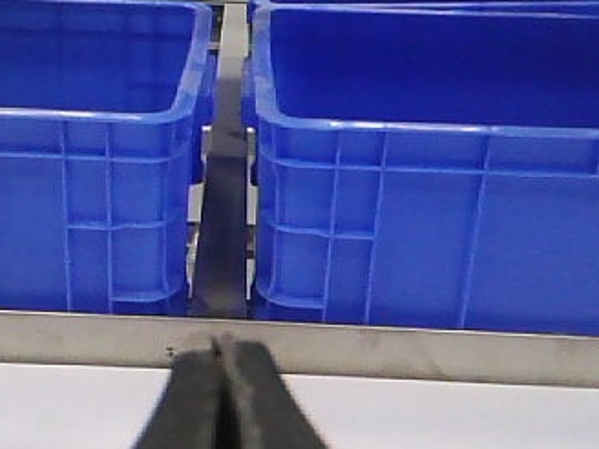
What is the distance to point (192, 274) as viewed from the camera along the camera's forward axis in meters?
0.65

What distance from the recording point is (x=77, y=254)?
1.918 feet

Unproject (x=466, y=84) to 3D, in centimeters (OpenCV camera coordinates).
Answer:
(15.5, -13.1, 85.5)

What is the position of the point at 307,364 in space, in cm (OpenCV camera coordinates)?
(0.5, 9.3, 61.3)

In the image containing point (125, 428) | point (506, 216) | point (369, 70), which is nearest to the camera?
point (125, 428)

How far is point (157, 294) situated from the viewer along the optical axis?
601 millimetres

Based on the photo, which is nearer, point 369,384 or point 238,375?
point 238,375

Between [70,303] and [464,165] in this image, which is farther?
[70,303]

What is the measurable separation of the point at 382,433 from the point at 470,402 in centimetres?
7.4

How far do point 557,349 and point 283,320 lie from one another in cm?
17.8

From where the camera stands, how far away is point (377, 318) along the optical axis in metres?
0.62

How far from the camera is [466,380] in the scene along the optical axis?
0.62m

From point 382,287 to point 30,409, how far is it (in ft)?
0.78

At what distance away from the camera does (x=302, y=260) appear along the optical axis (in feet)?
1.95

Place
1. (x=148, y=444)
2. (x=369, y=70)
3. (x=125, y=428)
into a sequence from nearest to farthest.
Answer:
(x=148, y=444), (x=125, y=428), (x=369, y=70)

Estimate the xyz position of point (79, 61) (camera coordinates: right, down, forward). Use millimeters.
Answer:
(-206, -153, 821)

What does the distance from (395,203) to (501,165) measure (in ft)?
0.22

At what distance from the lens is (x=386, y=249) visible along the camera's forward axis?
591 millimetres

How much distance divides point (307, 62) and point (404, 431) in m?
0.40

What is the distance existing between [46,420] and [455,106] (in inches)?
19.71

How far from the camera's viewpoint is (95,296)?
1.969 feet

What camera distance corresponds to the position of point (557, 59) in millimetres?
846

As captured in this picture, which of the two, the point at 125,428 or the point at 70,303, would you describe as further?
the point at 70,303
